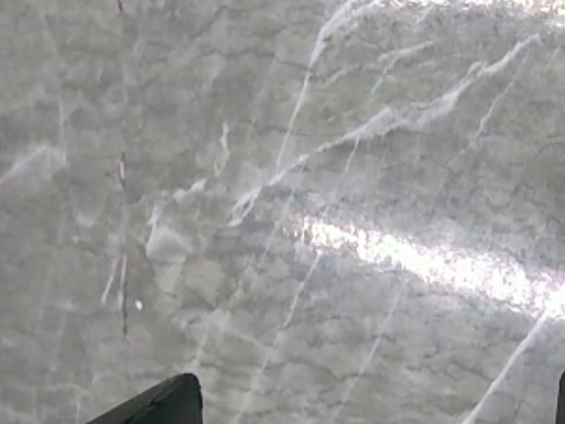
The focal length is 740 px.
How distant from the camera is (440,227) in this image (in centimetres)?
22.5

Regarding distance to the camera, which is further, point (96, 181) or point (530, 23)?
point (96, 181)

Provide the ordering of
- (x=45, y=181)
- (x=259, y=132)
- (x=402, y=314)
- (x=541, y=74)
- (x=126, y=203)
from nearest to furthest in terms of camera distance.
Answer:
(x=541, y=74) < (x=402, y=314) < (x=259, y=132) < (x=126, y=203) < (x=45, y=181)

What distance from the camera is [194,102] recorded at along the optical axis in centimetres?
28.0

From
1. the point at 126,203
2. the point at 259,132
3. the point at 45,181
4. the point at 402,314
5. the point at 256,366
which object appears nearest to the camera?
the point at 402,314

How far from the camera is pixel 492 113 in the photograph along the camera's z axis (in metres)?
0.21

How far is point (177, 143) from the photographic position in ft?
0.95

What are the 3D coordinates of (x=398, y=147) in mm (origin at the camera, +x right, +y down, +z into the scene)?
(36, -20, 230)

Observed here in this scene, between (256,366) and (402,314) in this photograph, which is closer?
(402,314)

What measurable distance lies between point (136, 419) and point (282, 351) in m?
0.16

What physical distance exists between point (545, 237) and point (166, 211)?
0.15 m

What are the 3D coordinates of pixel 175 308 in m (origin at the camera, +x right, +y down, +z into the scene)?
(-0.042, 0.040, 0.306)

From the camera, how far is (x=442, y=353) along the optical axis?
232mm

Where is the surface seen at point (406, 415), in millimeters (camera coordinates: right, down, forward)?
(42, 69, 244)

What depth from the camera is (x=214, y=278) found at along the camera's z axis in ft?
0.95

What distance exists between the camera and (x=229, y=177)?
0.28 metres

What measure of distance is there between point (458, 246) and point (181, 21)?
0.13m

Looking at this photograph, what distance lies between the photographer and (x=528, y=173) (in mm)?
205

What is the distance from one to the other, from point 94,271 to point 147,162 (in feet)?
0.20

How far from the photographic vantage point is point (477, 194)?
215mm

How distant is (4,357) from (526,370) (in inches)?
10.98

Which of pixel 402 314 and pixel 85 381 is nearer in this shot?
pixel 402 314

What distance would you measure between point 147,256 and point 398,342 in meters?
0.12
